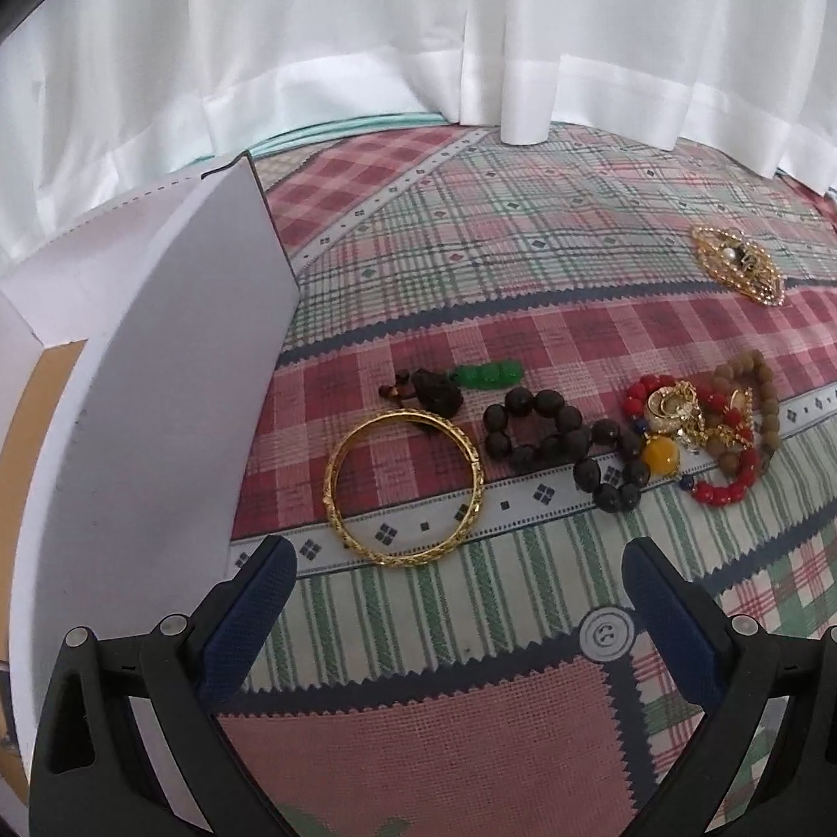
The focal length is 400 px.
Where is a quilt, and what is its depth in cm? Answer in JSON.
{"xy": [462, 730], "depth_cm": 11.6}
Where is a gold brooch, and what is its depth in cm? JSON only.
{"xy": [741, 261], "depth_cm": 21.9}
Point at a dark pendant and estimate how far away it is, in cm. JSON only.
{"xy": [431, 396], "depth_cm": 17.2}
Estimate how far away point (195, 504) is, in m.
0.125
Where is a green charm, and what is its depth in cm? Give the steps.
Pixel: (492, 374)
Endpoints: (455, 380), (523, 372)
Size in pixels = sqrt((523 - 455)^2 + (380 - 372)^2) = 68 px
Actual size ≈ 3.1 cm
Distance = focal length * actual size / size in pixels = 400 * 3.1 / 68 = 18.2 cm
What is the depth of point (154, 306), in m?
0.096
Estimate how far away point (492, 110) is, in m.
0.296
